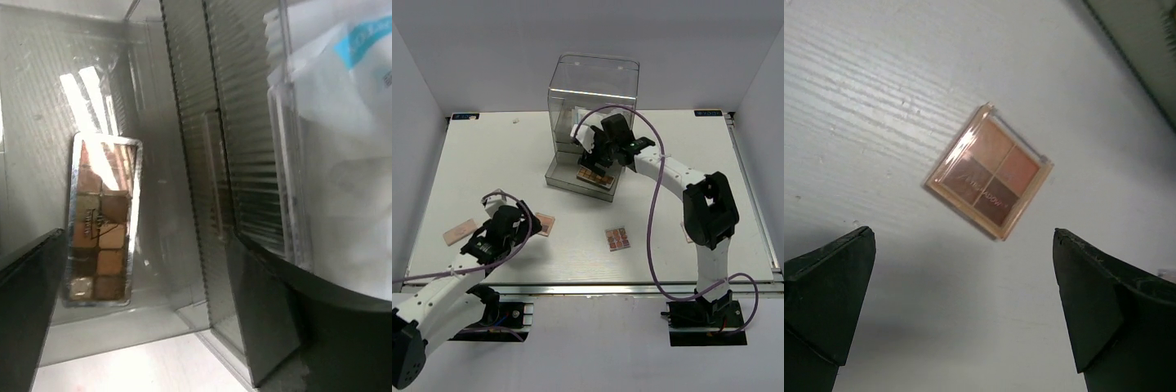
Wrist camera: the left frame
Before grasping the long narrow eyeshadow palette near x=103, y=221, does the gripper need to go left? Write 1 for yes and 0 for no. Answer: 1
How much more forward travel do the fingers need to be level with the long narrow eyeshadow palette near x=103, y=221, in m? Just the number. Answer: 0.059
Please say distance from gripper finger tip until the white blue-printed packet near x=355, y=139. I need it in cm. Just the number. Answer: 9.2
